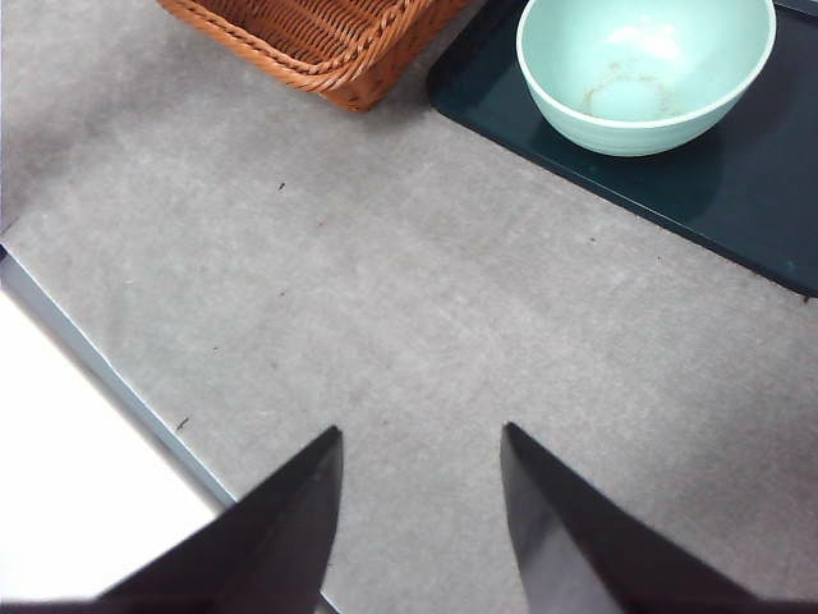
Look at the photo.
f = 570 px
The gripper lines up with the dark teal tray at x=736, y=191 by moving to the right.
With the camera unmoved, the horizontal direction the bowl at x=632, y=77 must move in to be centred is left.
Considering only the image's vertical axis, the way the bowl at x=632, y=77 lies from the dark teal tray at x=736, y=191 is up.
